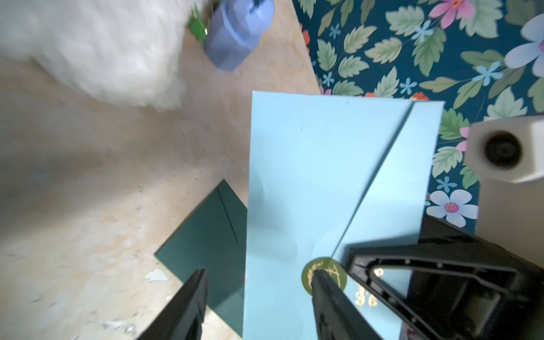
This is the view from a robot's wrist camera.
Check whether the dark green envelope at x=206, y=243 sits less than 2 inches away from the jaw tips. no
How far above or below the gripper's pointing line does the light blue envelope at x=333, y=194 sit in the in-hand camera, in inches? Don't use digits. up: one inch
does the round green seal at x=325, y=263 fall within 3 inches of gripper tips yes
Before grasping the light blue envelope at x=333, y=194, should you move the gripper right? yes
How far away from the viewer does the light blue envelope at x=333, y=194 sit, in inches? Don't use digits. four inches
